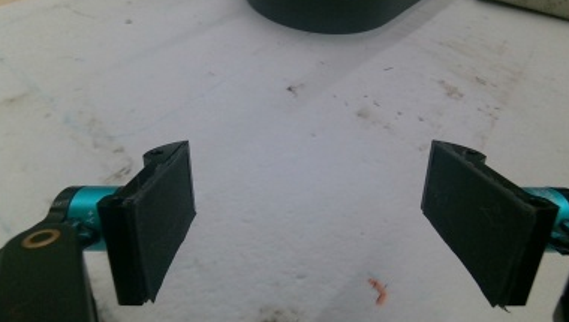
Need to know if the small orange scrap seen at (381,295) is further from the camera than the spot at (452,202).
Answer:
Yep.
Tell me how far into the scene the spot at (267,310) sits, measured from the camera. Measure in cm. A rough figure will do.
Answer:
14
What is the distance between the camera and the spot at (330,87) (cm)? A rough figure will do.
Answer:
23
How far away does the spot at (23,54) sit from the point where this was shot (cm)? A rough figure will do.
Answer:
23
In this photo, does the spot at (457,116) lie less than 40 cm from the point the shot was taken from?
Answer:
Yep.
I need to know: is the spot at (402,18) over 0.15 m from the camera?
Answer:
Yep.
